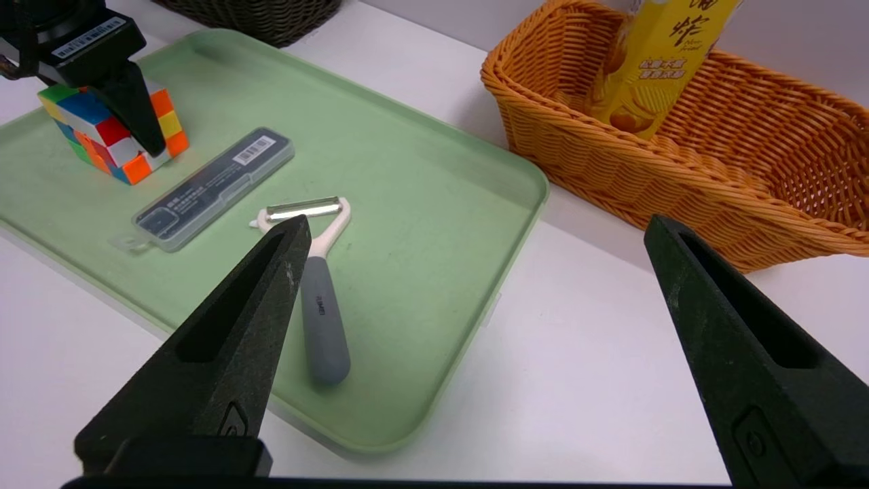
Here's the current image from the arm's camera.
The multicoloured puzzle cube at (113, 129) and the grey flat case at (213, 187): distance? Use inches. Approx. 2.8in
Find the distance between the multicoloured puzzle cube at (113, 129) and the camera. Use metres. Approx. 0.289m
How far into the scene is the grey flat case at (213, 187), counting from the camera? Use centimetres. Approx. 31.2cm
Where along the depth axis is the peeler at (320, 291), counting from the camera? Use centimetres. Approx. 26.7cm
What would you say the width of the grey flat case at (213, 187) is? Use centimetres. Approx. 3.7cm
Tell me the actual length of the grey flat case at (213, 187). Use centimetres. Approx. 12.4cm
